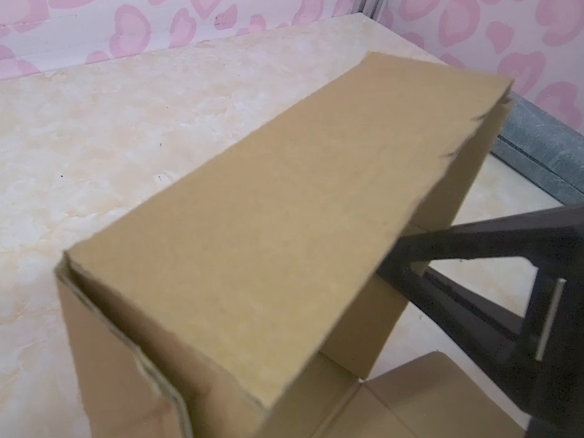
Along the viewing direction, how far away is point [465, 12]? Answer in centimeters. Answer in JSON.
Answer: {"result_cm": 69.7}
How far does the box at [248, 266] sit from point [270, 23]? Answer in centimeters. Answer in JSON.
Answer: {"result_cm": 65.8}
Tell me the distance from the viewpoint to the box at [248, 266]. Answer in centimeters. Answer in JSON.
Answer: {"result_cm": 8.3}
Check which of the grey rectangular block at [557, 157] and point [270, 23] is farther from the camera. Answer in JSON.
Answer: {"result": "point [270, 23]"}
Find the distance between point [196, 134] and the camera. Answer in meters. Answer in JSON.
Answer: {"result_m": 0.430}
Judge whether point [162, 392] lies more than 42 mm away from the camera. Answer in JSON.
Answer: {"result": true}
